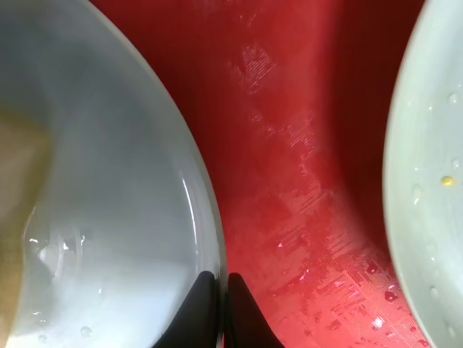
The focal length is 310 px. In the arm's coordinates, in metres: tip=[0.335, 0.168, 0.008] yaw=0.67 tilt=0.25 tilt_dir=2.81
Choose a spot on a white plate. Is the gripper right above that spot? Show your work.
White plate: at (458, 226)
Going straight down, the gripper lands at: (223, 268)
Offset right in the picture ≈ 0.069 m
Offset up in the picture ≈ 0.021 m
Picture right, in the arm's axes = (cos(yaw), sin(yaw)) = (cos(0.67), sin(0.67)) = (0.784, 0.621)
Picture up, in the arm's axes = (-sin(yaw), cos(yaw)) = (-0.621, 0.784)
Move = offset right × picture right + offset up × picture up = 0.069 × (0.784, 0.621) + 0.021 × (-0.621, 0.784) = (0.041, 0.059) m
Goal = tip + move = (0.335, 0.168) + (0.041, 0.059) = (0.376, 0.227) m
Length of the move = √(0.041² + 0.059²) = 0.072 m
Lined up (within 0.02 m)? 0.072 ≥ 0.02, so no
